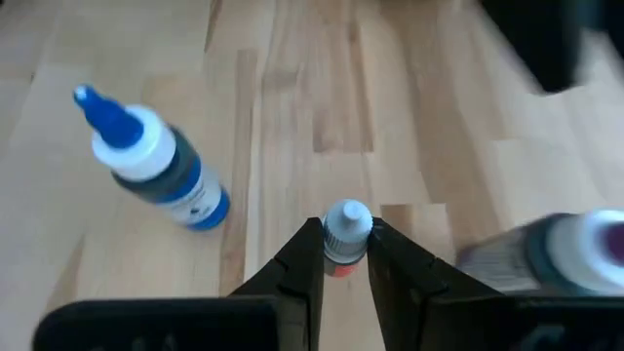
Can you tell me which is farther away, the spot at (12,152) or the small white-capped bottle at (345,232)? The spot at (12,152) is farther.
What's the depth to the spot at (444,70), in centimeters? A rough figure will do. Around 25 centimeters.
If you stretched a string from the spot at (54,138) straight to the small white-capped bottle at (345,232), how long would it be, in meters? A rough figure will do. I'd say 0.25 meters.
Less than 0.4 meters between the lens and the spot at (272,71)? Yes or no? Yes.
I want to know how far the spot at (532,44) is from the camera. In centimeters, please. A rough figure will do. I'd estimate 9 centimeters.
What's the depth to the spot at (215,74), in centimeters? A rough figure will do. 25 centimeters from the camera.
